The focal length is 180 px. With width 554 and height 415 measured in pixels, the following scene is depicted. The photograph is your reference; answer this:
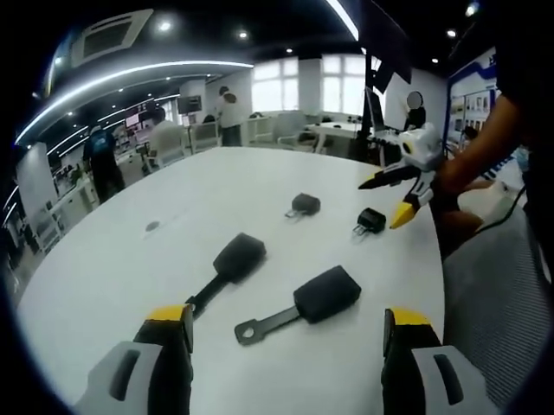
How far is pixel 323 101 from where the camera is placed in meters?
3.44

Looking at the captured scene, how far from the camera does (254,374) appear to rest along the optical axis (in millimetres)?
145

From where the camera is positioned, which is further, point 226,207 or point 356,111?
point 356,111

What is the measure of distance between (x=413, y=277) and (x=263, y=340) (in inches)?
9.47

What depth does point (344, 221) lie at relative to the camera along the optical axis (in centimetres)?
36.1

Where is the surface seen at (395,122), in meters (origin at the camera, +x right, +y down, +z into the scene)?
(2.126, -1.976, 2.668)

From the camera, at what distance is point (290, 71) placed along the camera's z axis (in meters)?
3.34

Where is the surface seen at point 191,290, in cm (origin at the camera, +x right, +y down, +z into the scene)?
(-13.8, 9.8, 23.4)

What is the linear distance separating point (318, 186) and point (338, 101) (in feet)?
13.09

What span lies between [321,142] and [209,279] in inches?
85.31

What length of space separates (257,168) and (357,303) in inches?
22.76

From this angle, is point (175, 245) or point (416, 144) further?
point (175, 245)

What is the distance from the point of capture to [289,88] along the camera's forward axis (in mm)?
3620

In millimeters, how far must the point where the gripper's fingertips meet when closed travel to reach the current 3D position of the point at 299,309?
97

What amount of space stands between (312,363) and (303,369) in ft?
0.04

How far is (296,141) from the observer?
2434mm

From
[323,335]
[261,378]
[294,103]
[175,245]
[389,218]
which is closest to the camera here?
[261,378]

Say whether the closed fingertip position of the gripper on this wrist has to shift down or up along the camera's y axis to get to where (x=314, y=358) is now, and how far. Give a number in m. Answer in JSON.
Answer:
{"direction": "down", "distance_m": 0.087}

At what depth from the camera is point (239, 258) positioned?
253 mm

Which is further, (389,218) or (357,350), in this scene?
(389,218)

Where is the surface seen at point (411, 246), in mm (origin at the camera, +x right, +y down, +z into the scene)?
(241, 42, 288)

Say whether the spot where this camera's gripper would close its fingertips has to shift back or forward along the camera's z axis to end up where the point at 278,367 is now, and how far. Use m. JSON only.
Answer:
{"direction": "forward", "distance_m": 0.037}

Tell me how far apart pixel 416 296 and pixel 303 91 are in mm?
4666

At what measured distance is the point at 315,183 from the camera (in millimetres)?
516

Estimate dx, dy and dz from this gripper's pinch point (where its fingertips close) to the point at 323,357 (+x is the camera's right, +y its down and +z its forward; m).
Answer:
(0.038, 0.087, 0.044)

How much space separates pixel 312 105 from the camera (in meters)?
3.59

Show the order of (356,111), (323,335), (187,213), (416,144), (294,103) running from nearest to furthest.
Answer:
(323,335) → (416,144) → (187,213) → (356,111) → (294,103)
